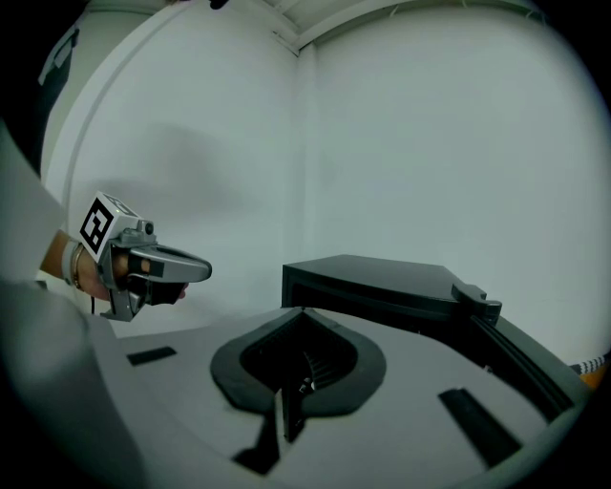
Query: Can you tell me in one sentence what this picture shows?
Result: A wide-angle view of a pale surface with a large dark boxy object on it, while a hand at the left holds a grey device with a black-and-white marker cube.
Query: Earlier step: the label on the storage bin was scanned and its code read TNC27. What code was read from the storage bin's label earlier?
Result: TNC27
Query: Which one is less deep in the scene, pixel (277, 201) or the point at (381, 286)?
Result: point at (381, 286)
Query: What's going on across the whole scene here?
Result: A dark, boxy object sits on a light surface in front of plain white walls that meet in a corner. On the left, a person's hand holds a grey device with a patterned marker cube attached. A black, pointed loop shape is in the foreground, and the fisheye lens darkens the edges of the view.
